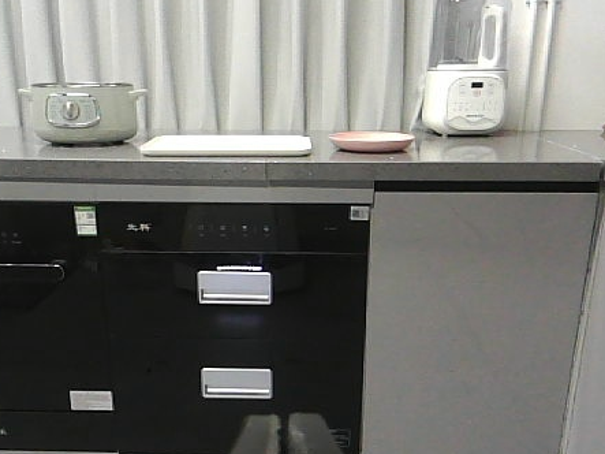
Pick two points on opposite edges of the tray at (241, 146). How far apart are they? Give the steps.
Physical span ~ 38.1 cm
Endpoints: (141, 146), (312, 146)
Apparent span = 312 - 141 = 171 px
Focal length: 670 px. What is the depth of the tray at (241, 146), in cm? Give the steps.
Depth = focal length * physical span / apparent span = 670 * 38.1 / 171 = 149.3 cm
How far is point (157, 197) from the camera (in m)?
1.427
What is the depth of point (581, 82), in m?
1.898
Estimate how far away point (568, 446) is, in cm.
155.9
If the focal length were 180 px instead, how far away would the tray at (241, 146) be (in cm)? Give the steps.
Depth = focal length * physical span / apparent span = 180 * 38.1 / 171 = 40.1 cm
